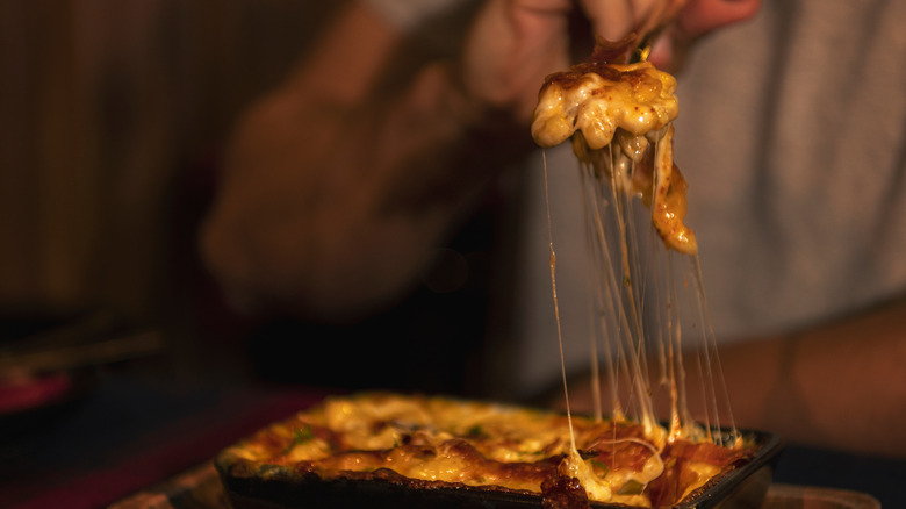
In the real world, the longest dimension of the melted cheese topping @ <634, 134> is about 7.5 cm.
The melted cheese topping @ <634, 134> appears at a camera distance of 44.7 cm.
